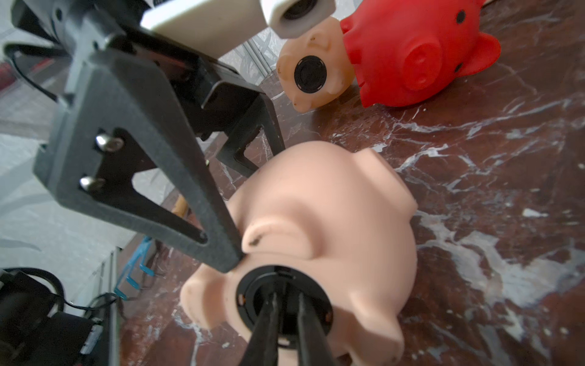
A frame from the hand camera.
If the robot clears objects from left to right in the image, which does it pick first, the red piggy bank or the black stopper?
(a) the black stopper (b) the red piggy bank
a
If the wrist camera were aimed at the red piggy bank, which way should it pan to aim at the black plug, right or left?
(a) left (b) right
a
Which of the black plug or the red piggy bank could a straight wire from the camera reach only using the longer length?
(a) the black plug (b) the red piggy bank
b
